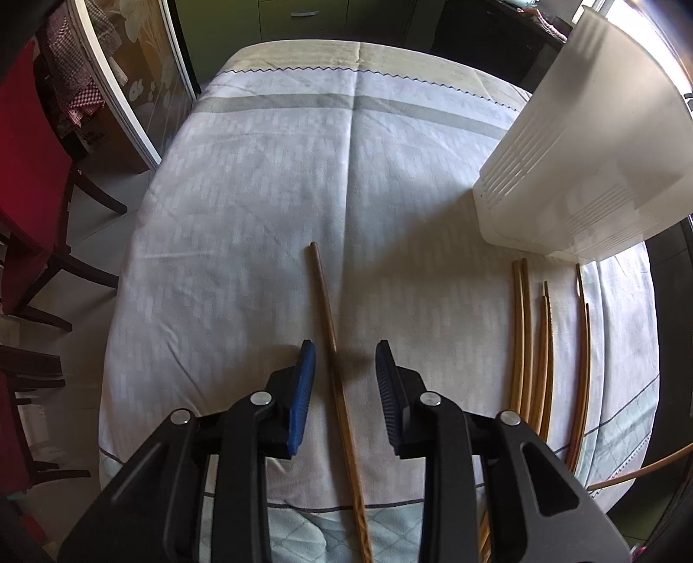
farther from camera (the spot at x=326, y=198 vs the spot at x=387, y=490)	The spot at x=326, y=198
farther from camera (the spot at x=254, y=233 vs the spot at x=274, y=74)	The spot at x=274, y=74
the spot at x=326, y=198 to the spot at x=387, y=490 straight line	6.8in
the spot at x=513, y=169 distance to camera	4.5in
estimated depth of the spot at x=400, y=327	5.4in
camera range to the spot at x=480, y=412	5.1in
Distance (the spot at x=513, y=169, the spot at x=480, y=412)	5.5in
distance the spot at x=400, y=327 to the spot at x=254, y=233	3.8in
